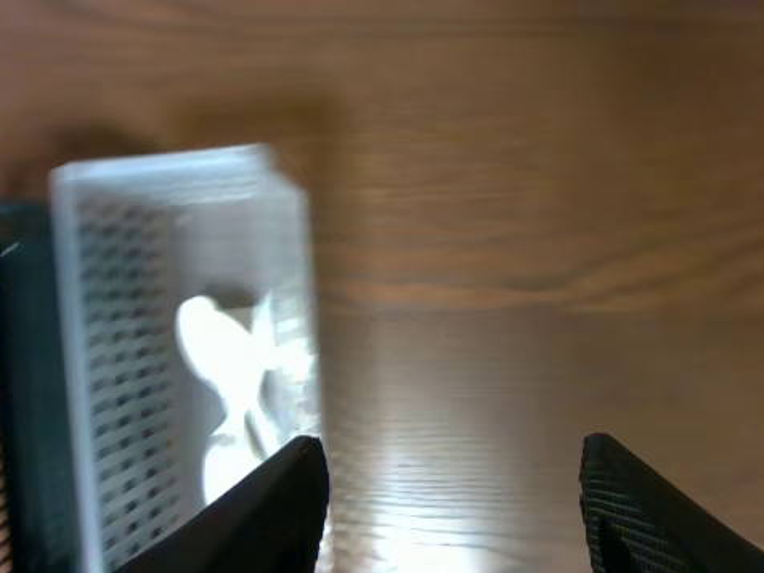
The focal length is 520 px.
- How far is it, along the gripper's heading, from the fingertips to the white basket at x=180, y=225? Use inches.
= 11.3
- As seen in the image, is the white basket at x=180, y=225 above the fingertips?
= yes
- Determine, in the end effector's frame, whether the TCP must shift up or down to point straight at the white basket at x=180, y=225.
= down
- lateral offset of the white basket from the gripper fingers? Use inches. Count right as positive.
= -7.6
